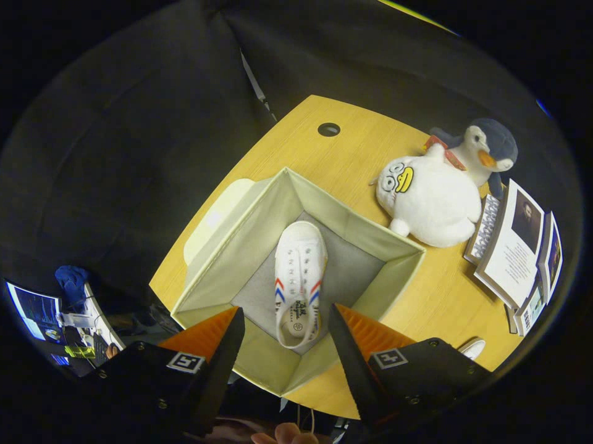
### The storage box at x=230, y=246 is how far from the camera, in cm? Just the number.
22.7

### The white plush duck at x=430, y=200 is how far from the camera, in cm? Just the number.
24.8

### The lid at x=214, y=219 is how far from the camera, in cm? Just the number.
42.9

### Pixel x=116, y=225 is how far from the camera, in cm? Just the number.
55.5

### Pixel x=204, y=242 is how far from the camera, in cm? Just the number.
41.1

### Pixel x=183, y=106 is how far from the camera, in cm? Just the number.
51.3

